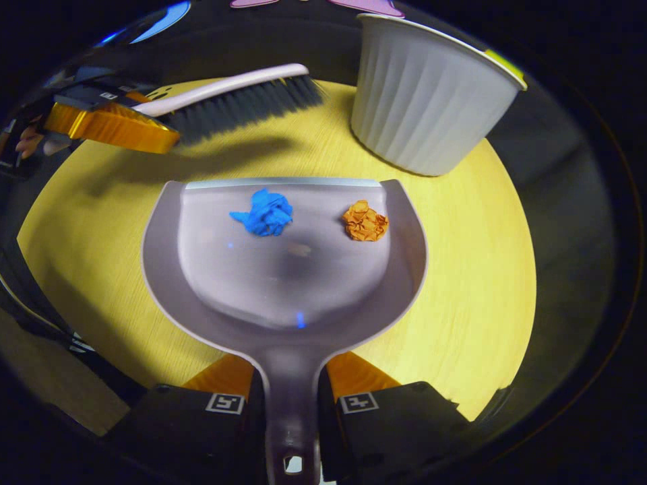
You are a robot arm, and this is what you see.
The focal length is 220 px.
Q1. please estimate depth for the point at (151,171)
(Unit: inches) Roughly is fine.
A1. 9

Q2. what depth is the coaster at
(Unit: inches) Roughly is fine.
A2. no coaster visible

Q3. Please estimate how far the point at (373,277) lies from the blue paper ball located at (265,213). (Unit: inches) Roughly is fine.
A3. 4

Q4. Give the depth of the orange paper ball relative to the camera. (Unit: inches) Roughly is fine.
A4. 7

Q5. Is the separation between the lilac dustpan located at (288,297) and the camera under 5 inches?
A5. nope

